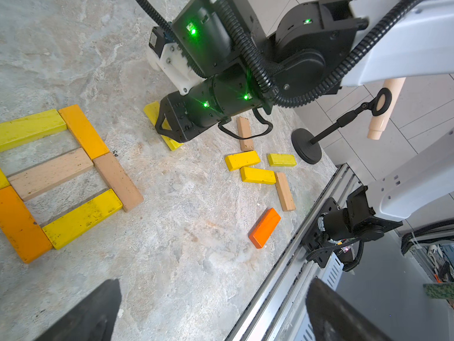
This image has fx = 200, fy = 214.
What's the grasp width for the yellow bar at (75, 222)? About 31 millimeters
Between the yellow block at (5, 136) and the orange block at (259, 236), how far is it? About 411 millimeters
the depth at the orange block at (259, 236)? About 379 millimeters
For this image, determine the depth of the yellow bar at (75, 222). About 250 millimeters
